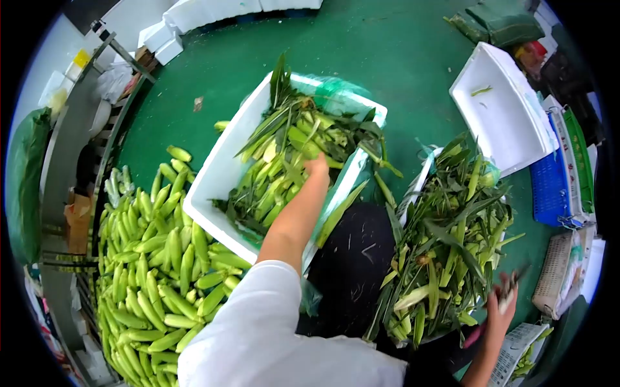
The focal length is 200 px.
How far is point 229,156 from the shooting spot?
26.07 inches

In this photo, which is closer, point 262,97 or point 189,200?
point 189,200

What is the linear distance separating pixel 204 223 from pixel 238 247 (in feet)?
0.452

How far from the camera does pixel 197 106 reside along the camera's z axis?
104.9 centimetres

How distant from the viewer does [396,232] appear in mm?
461

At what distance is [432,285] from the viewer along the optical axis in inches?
16.12

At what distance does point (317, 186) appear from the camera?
49.1 centimetres

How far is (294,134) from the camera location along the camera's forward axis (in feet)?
2.403

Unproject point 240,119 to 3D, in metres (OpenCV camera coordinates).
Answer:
(-0.230, -0.243, 0.625)

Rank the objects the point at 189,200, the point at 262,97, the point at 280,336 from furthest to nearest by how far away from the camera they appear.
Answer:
the point at 262,97
the point at 189,200
the point at 280,336

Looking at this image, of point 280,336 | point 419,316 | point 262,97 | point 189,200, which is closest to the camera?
point 280,336

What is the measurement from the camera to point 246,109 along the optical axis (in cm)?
61.9

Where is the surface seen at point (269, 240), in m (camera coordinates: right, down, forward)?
(-0.069, 0.091, 0.351)

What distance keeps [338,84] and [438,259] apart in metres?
0.616

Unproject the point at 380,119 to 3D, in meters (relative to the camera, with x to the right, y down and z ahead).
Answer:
(0.220, -0.214, 0.543)

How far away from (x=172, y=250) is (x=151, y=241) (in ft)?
0.472

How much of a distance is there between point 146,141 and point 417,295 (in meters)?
1.791

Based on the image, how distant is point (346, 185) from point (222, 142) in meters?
0.418

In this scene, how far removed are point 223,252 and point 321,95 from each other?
28.70 inches

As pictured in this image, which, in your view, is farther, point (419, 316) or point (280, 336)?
point (419, 316)

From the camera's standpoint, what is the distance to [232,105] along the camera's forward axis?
40.03 inches

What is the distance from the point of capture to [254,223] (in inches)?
30.82
